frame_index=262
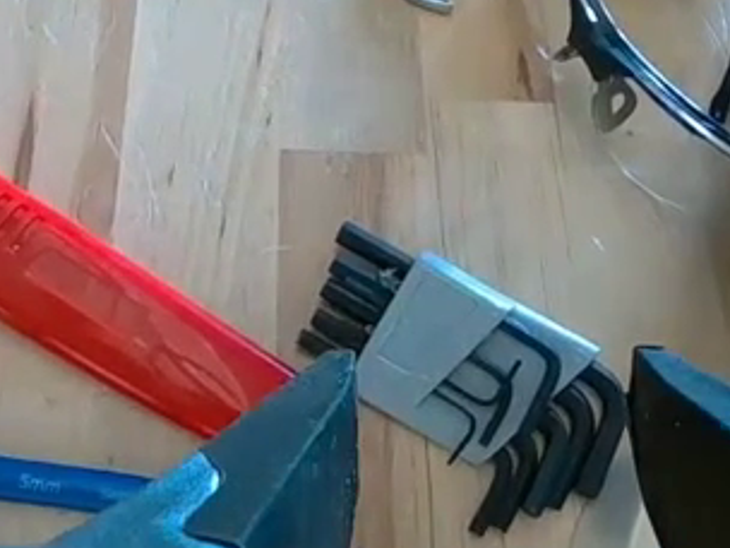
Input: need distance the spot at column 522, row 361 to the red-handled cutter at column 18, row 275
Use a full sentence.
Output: The spot at column 522, row 361 and the red-handled cutter at column 18, row 275 sit about 12.7 centimetres from each other.
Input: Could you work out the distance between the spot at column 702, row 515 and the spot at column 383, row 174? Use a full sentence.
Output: The distance separating the spot at column 702, row 515 and the spot at column 383, row 174 is roughly 16.2 centimetres.
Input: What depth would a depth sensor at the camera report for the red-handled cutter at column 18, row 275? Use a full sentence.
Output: The camera's distance to the red-handled cutter at column 18, row 275 comes out to 19.4 centimetres.
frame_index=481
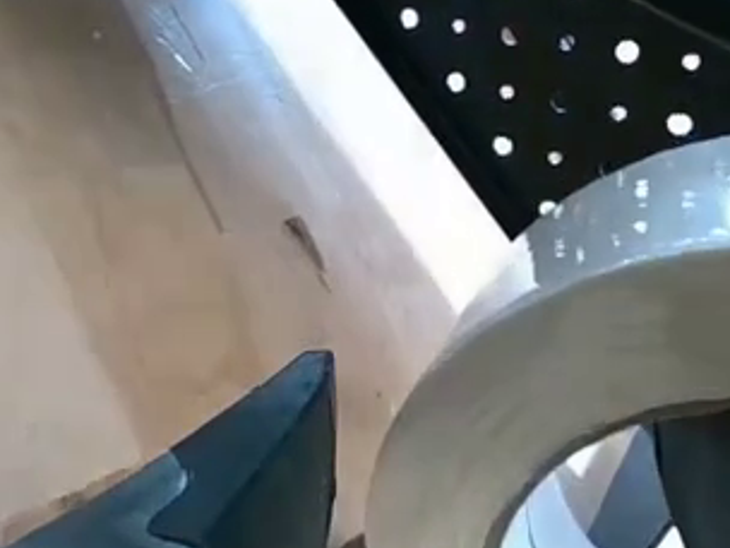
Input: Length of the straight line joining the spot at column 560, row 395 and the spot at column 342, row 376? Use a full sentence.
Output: The spot at column 560, row 395 and the spot at column 342, row 376 are 12.4 centimetres apart.
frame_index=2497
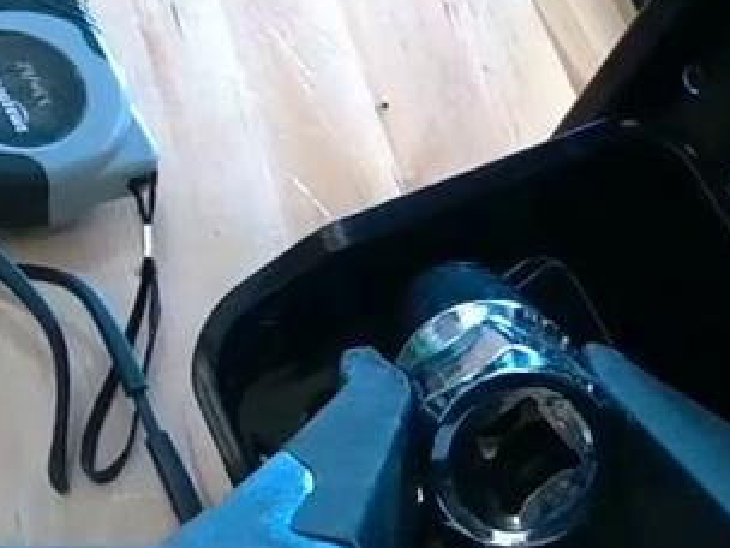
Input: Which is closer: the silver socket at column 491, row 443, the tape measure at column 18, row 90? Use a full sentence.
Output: Of the tape measure at column 18, row 90 and the silver socket at column 491, row 443, the one nearer the lens is the silver socket.
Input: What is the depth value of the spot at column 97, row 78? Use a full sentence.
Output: Looking through the camera, the spot at column 97, row 78 is about 21.9 centimetres away.
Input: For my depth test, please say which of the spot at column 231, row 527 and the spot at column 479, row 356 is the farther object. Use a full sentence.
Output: When the spot at column 231, row 527 and the spot at column 479, row 356 are compared by camera distance, the farther is the spot at column 479, row 356.
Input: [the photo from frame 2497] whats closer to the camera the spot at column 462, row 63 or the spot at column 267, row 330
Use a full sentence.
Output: Measured from the camera, the closer of the spot at column 462, row 63 and the spot at column 267, row 330 is the spot at column 267, row 330.
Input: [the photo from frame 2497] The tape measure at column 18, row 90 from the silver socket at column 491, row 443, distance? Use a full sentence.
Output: The segment joining the tape measure at column 18, row 90 and the silver socket at column 491, row 443 has a length of 17.4 centimetres.
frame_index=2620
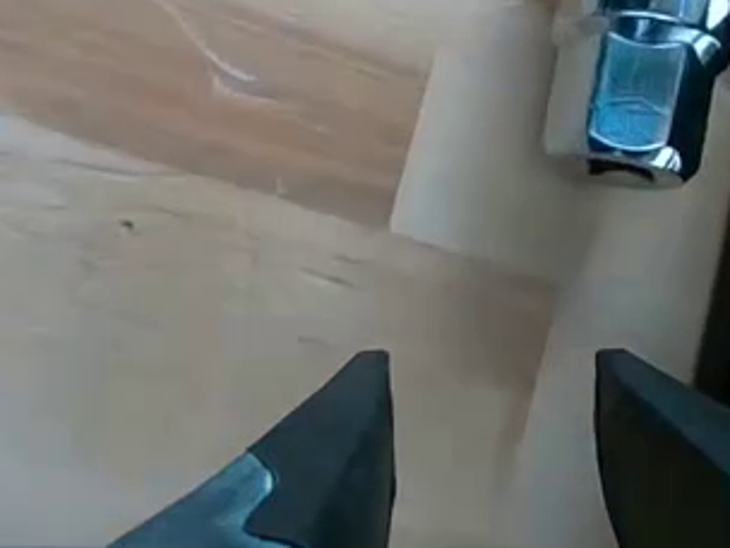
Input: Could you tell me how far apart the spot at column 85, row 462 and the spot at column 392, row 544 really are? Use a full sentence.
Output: The estimated distance from the spot at column 392, row 544 to the spot at column 85, row 462 is 4.8 centimetres.
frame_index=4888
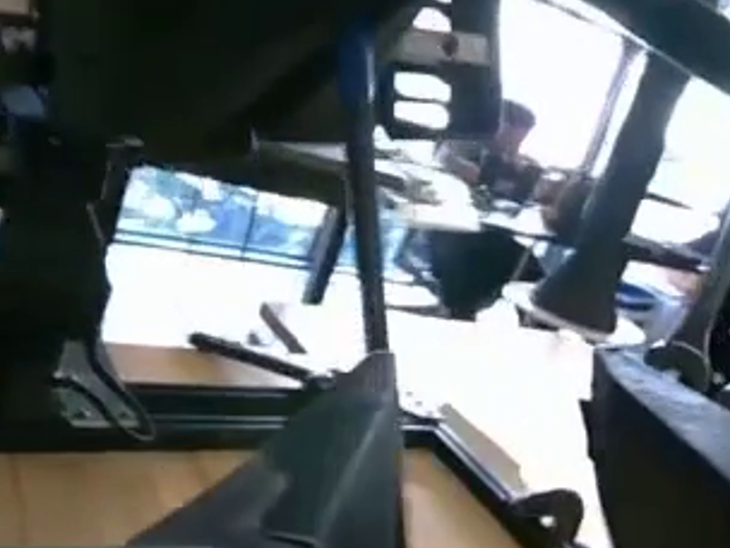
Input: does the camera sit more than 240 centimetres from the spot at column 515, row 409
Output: no
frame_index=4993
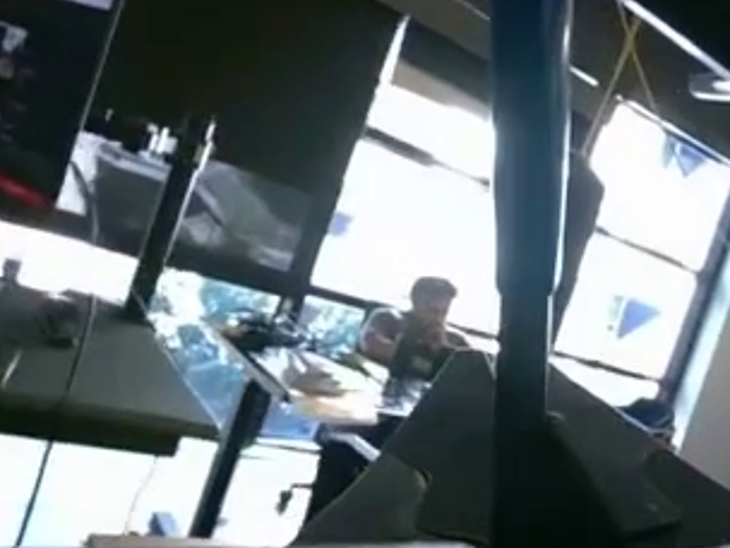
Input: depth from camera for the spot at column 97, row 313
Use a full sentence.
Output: From where the picture was taken, the spot at column 97, row 313 is about 139.1 centimetres away.
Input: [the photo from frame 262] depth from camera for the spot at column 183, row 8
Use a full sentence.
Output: The camera sees the spot at column 183, row 8 at a depth of 24.2 centimetres.
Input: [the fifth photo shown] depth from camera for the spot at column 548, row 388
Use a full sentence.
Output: From the look of it, the spot at column 548, row 388 is 117.8 centimetres from the camera.
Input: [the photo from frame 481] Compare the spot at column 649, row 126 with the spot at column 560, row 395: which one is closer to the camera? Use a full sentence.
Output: For the spot at column 649, row 126 versus the spot at column 560, row 395, closer to the camera is the spot at column 560, row 395.
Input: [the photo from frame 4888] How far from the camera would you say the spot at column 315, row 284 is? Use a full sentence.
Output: The spot at column 315, row 284 sits 282.5 centimetres from the camera.
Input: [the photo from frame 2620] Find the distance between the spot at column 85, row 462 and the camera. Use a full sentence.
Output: The z-distance from the camera to the spot at column 85, row 462 is 11.2 centimetres.
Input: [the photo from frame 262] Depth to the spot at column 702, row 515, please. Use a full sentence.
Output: The camera's distance to the spot at column 702, row 515 comes out to 8.1 centimetres.
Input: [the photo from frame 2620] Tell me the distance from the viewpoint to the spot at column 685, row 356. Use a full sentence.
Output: The camera depth at the spot at column 685, row 356 is 13.9 centimetres.
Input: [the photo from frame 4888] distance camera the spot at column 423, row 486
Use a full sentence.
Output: The spot at column 423, row 486 is at a depth of 68.1 centimetres.
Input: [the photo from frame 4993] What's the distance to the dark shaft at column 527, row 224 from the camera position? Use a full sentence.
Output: The depth of the dark shaft at column 527, row 224 is 7.9 centimetres.
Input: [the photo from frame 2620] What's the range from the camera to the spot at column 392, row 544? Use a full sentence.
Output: The z-distance from the camera to the spot at column 392, row 544 is 12.5 centimetres.
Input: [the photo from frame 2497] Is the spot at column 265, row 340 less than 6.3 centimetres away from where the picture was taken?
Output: no
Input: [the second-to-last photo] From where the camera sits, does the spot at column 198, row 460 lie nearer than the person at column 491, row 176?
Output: yes
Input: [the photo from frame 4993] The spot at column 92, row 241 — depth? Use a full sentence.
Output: The camera depth at the spot at column 92, row 241 is 321.8 centimetres.
